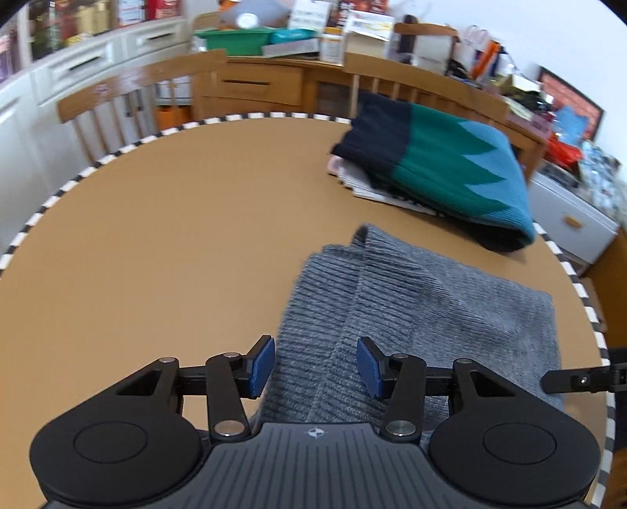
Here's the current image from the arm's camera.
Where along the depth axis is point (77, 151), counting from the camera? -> 74.1 cm.
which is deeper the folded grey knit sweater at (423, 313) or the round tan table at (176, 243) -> The round tan table.
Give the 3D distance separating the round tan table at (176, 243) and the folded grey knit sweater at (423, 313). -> 25.5 cm.
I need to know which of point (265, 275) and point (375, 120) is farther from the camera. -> Point (375, 120).
